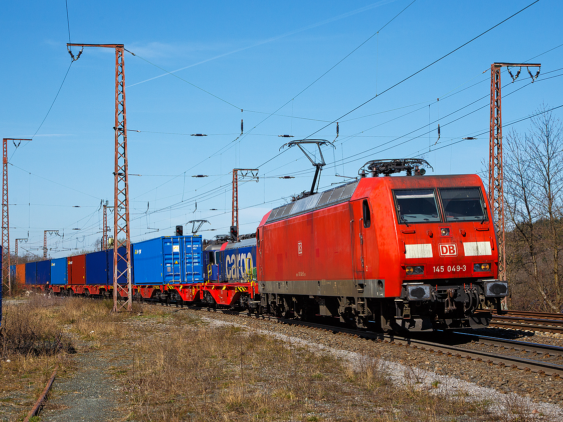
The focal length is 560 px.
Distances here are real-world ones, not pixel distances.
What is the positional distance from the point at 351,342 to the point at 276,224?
6496 mm

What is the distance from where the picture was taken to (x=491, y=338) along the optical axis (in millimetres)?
12371

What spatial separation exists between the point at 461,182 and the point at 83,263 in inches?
1402

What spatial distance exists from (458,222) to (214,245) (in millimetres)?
20397

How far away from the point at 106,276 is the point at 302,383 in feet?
102

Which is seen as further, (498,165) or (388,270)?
(498,165)

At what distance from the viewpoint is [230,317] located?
23153 millimetres

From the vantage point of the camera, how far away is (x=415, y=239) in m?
12.0

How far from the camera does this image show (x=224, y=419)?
668 cm

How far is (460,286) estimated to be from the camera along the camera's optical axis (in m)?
12.0

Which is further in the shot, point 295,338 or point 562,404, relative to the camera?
point 295,338

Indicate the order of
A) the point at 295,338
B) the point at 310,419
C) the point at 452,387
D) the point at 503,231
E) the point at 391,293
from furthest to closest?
the point at 503,231 > the point at 295,338 > the point at 391,293 > the point at 452,387 > the point at 310,419

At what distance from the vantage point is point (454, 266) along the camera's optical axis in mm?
12025

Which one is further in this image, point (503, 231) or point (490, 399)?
point (503, 231)

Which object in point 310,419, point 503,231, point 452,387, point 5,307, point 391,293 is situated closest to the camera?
point 310,419

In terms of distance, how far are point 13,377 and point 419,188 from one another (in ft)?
29.6

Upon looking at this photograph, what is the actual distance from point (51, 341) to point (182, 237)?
1593cm

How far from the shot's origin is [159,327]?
1970 cm

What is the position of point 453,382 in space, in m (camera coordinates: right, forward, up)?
(2.69, 8.70, -2.67)

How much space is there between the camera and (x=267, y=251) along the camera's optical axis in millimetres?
20237

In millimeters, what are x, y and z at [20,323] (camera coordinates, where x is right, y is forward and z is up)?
(-7115, 15245, -3054)

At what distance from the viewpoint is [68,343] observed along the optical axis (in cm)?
1449

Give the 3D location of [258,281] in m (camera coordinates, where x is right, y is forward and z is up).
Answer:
(-0.88, 21.76, -2.77)
